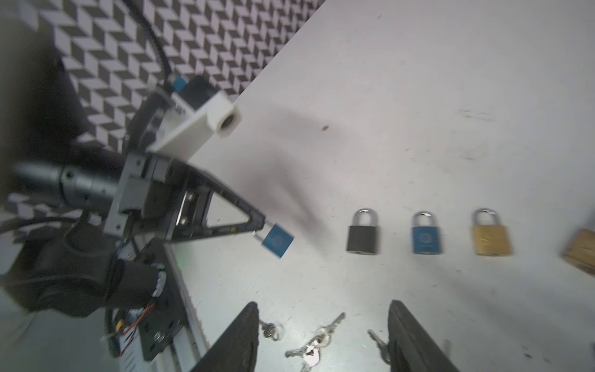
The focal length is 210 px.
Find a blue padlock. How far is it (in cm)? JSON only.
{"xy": [277, 241], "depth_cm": 20.5}
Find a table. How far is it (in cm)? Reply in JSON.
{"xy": [418, 129], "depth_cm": 26.8}
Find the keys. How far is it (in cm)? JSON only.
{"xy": [309, 349], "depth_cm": 21.0}
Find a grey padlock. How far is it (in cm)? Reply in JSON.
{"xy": [362, 233], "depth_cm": 23.0}
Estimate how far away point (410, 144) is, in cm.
26.4
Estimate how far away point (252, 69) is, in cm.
58.4
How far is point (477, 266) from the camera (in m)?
0.181
